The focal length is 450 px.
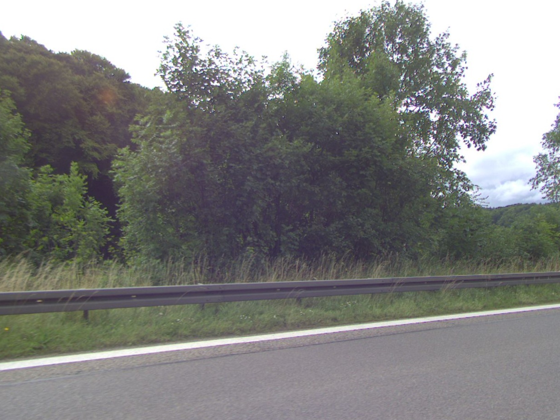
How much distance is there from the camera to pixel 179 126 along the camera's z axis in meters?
9.88

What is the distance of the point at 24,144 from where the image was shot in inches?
512

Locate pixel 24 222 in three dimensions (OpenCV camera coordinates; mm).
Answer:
(-7529, 353, 12747)

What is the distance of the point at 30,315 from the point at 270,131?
7507mm

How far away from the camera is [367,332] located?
728 centimetres

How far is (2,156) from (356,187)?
9418 millimetres

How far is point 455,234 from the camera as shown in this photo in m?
16.8

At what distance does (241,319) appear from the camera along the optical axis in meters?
7.37

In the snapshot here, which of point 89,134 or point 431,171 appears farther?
point 89,134

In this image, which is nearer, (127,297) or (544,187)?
(127,297)

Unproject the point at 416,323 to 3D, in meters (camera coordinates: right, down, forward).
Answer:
(2.40, 1.93, 8.09)

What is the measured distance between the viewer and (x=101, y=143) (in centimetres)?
5743

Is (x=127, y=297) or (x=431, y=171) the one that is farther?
(x=431, y=171)

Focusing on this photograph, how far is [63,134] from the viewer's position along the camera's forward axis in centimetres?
5246

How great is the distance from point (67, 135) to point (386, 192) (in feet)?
171

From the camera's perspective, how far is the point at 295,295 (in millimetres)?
8704

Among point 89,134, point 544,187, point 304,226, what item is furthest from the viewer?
point 89,134

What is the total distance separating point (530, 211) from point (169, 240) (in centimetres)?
1782

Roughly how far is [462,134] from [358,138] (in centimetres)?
1138

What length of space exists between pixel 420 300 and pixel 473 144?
13.9 meters

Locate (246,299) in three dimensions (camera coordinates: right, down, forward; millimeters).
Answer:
(-659, 1639, 8506)

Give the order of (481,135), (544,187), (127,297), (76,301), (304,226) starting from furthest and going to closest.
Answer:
(544,187)
(481,135)
(304,226)
(127,297)
(76,301)

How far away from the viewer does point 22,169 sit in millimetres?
13263
